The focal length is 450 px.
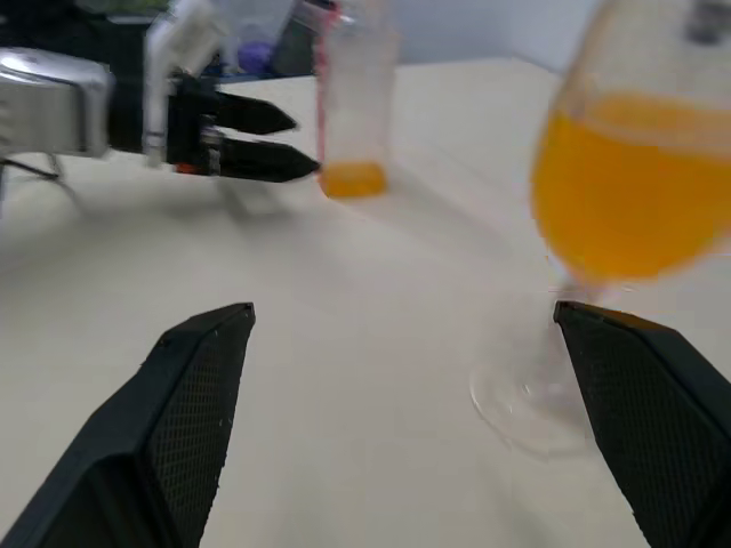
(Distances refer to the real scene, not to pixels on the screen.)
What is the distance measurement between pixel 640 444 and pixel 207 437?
7.1 centimetres

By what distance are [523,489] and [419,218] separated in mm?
218

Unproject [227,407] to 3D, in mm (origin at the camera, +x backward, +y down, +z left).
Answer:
(-85, 25, 25)

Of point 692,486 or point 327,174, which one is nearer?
point 692,486

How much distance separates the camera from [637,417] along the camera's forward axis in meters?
0.073

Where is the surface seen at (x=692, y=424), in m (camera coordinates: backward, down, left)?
(-0.062, 0.021, -0.046)

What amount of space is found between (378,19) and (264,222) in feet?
0.527

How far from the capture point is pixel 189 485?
0.220 feet

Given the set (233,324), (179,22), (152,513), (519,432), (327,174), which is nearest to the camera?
(152,513)

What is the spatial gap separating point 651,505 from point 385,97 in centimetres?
32.6

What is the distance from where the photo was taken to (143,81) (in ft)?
0.952

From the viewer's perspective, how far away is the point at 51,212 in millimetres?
325

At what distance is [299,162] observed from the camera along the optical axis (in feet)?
1.198

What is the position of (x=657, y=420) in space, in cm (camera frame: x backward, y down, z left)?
(-6.9, 2.2, -4.6)

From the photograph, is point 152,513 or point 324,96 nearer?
point 152,513

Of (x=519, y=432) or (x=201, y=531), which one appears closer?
(x=201, y=531)

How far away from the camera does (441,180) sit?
1.354 ft

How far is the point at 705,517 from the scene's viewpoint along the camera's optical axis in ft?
0.205

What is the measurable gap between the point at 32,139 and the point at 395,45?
0.823 ft

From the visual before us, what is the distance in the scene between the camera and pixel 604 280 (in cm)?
16.7

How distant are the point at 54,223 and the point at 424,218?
0.886ft

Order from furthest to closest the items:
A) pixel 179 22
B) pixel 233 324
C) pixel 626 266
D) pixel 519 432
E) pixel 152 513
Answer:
pixel 179 22
pixel 519 432
pixel 626 266
pixel 233 324
pixel 152 513

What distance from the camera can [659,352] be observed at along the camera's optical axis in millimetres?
71
